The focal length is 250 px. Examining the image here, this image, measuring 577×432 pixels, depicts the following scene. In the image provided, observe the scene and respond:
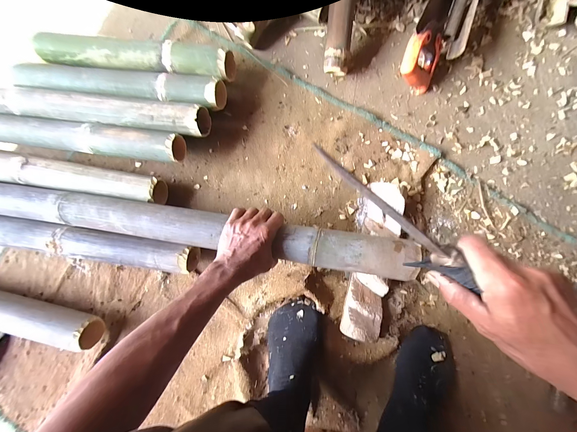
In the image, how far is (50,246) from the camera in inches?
19.24

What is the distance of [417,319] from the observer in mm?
493

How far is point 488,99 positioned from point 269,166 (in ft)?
1.660

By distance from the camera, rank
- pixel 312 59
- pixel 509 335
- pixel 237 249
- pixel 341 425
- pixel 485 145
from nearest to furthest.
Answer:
pixel 509 335
pixel 237 249
pixel 341 425
pixel 485 145
pixel 312 59

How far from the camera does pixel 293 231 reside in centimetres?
43.8

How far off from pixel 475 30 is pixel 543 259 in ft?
1.716

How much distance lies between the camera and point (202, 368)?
1.656 ft

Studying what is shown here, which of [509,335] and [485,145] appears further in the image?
[485,145]

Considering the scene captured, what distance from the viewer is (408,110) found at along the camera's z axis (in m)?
0.552

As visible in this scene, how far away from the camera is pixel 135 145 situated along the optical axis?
18.96 inches

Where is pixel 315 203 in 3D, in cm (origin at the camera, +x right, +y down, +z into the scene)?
(6.0, -2.7, 53.6)

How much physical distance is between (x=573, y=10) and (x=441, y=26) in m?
0.306

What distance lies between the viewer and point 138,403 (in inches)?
10.21

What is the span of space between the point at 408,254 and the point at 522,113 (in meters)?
0.441

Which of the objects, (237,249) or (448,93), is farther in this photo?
(448,93)

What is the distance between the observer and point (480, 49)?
55.3 centimetres

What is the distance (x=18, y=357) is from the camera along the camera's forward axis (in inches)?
20.44

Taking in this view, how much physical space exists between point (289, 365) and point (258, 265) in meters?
0.189

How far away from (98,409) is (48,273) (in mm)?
479

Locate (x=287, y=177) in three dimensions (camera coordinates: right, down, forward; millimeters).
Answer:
(-1, -85, 550)

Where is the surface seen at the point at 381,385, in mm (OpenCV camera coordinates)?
(184, 334, 485)

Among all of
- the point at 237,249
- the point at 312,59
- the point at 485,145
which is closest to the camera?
the point at 237,249

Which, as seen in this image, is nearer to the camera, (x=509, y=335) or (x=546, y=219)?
(x=509, y=335)
